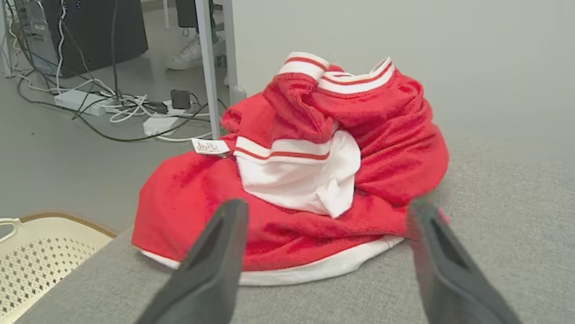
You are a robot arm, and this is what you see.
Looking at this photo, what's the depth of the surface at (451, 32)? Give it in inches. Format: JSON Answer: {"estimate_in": 29.2}
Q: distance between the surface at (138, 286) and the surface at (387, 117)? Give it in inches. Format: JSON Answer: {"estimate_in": 8.5}
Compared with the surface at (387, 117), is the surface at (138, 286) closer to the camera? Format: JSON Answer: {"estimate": true}
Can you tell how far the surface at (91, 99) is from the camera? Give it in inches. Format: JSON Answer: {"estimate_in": 73.5}
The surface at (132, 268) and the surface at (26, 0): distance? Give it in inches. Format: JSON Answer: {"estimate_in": 79.8}
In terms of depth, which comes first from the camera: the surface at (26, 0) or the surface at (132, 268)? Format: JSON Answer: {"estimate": "surface at (132, 268)"}
